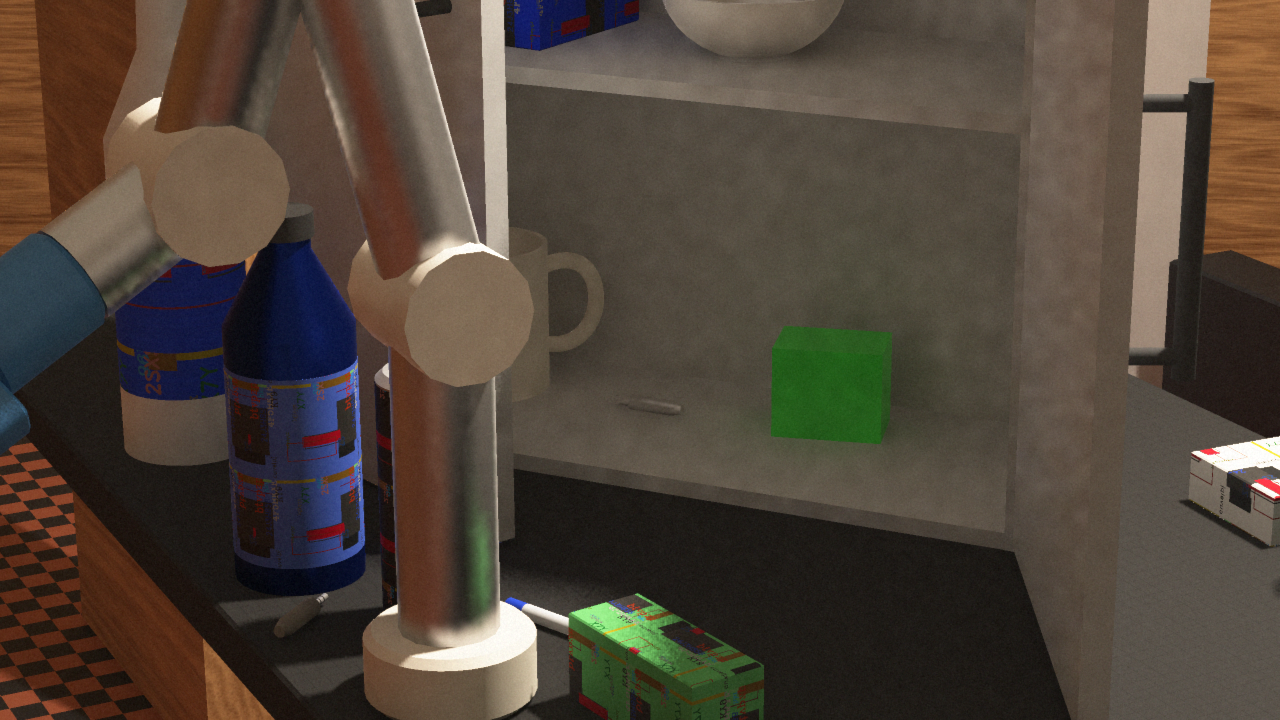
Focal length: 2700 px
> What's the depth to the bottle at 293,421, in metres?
1.35
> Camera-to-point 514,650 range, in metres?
1.24
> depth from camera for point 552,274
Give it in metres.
1.69
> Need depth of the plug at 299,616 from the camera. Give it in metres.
1.34
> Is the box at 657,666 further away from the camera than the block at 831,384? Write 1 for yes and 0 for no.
0
